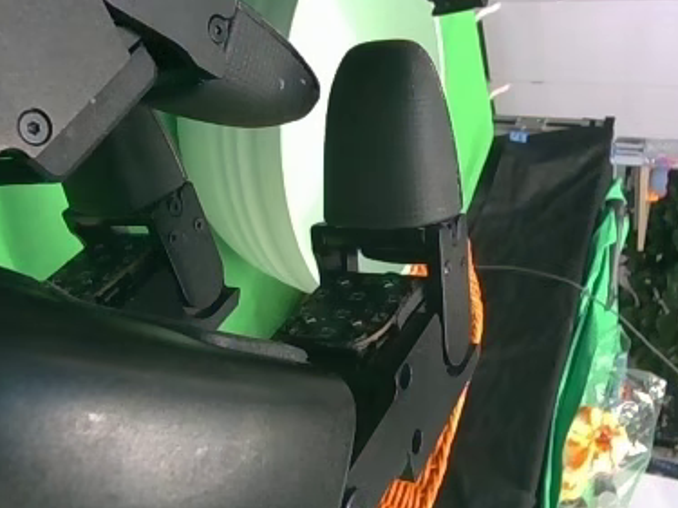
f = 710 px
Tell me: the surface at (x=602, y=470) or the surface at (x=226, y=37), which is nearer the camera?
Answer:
the surface at (x=226, y=37)
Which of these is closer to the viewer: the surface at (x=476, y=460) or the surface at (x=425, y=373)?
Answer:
the surface at (x=425, y=373)
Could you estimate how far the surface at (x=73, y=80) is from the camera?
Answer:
10.4 centimeters
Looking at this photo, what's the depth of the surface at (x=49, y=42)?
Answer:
10.0 centimeters
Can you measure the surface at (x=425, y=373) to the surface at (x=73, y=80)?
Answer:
8.3 centimeters
